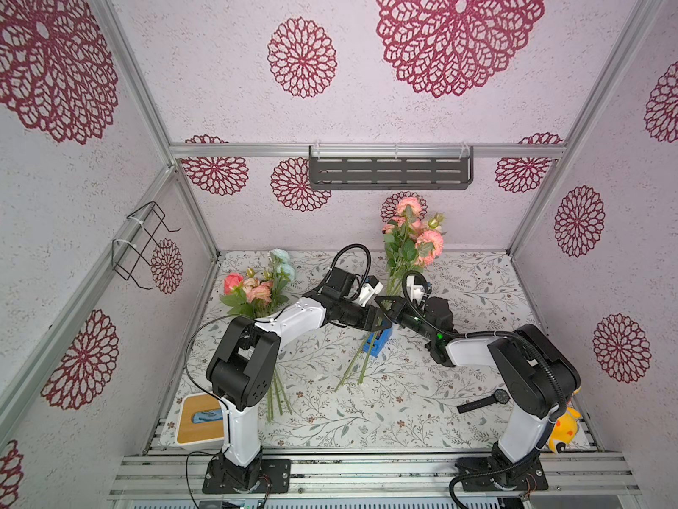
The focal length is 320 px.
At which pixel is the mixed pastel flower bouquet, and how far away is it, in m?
(261, 292), 1.009 m
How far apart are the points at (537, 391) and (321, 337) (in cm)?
63.9
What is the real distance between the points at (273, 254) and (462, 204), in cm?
69.5
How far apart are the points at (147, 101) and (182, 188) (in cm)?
26.0
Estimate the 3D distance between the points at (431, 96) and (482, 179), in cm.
33.6
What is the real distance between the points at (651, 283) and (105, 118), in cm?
129.7
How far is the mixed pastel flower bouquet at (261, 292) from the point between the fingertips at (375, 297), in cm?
37.2
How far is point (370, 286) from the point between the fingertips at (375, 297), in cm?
7.4
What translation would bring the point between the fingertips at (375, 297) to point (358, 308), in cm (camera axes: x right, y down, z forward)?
-5.1, 2.2, -8.7
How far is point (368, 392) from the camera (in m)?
0.887
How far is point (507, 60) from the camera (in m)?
0.787
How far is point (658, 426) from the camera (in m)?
0.697
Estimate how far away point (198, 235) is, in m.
1.172
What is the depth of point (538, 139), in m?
0.943
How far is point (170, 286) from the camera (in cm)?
99.1
